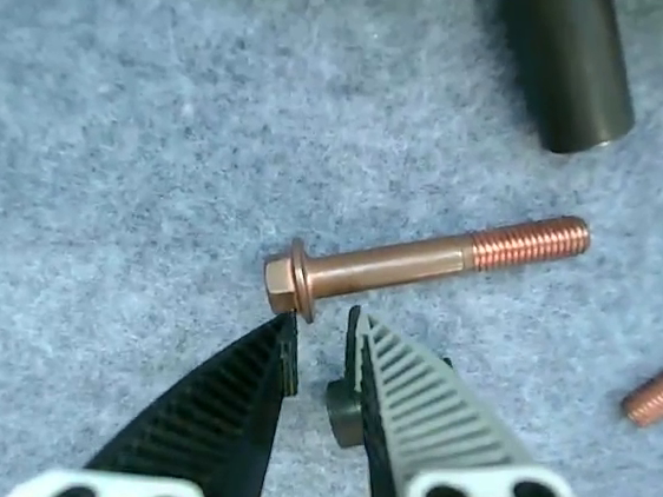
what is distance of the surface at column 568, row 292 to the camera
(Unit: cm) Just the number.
13.1
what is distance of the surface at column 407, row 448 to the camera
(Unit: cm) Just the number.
8.4
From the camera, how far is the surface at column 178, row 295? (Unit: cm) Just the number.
13.1
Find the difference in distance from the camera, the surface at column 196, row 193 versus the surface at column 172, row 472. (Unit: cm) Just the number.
4.0
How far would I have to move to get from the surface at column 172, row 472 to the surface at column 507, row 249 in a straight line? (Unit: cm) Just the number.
7.9
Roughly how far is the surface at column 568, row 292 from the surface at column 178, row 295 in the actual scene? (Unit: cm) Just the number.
9.4
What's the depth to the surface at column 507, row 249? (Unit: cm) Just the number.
11.7
